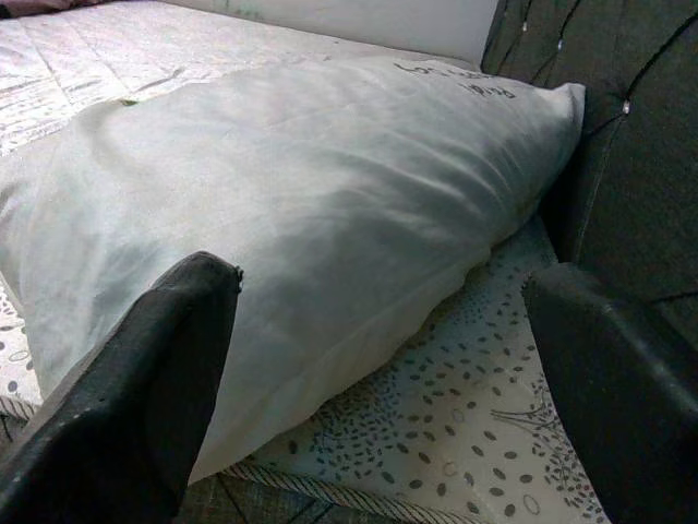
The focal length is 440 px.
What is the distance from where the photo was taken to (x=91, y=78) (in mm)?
773

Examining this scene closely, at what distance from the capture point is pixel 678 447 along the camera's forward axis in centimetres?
5.9

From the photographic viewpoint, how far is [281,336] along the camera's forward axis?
0.611 feet

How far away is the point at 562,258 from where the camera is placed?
492 millimetres

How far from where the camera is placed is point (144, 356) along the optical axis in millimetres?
62

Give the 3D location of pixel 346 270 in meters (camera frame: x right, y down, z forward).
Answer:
(-0.001, 0.006, 0.218)

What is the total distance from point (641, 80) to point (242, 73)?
36.6cm

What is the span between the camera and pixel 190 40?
42.12 inches

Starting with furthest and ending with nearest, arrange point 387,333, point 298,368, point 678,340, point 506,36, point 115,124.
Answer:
point 506,36 → point 115,124 → point 387,333 → point 298,368 → point 678,340

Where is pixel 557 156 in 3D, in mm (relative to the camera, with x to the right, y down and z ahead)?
(224, -108, 475)

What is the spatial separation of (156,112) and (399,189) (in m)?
0.177

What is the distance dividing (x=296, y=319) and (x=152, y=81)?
780mm

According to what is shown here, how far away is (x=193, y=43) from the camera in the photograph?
105.6cm

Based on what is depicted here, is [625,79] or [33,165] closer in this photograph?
[33,165]

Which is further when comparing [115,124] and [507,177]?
[507,177]

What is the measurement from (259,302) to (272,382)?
3.3 centimetres

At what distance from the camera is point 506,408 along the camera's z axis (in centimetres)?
32.5

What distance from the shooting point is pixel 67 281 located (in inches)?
8.38

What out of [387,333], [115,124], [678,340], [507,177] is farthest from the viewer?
[507,177]

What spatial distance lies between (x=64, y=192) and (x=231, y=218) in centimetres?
11.3

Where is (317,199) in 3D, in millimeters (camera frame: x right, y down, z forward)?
(-15, -30, 227)

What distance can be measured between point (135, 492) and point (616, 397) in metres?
0.072

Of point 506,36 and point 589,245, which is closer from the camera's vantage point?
point 589,245
